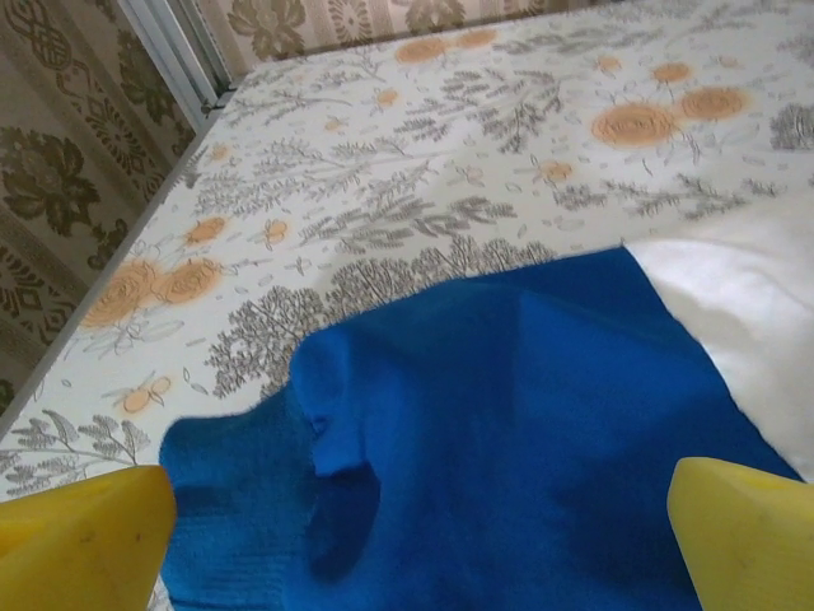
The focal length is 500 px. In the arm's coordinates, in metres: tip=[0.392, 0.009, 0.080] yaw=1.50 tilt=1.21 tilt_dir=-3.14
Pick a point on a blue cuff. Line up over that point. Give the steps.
Blue cuff: pixel (483, 421)
Where the gripper would land: (447, 541)
Gap right in the picture ≈ 0.011 m
Gap up in the picture ≈ 0.031 m
Picture right, in the arm's axes = (cos(yaw), sin(yaw)) = (cos(1.50), sin(1.50)) = (0.071, 0.997)
Picture up, in the arm's axes = (-sin(yaw), cos(yaw)) = (-0.997, 0.071)
Move = gap right * picture right + gap up * picture up = 0.011 * (0.071, 0.997) + 0.031 * (-0.997, 0.071) = (-0.030, 0.013) m
New position = tip + move = (0.392, 0.009) + (-0.030, 0.013) = (0.362, 0.022) m
Length of the move = sqrt((-0.030)^2 + 0.013^2) = 0.033 m
Lined up before moving (within 0.02 m)? 0.033 >= 0.02, so no
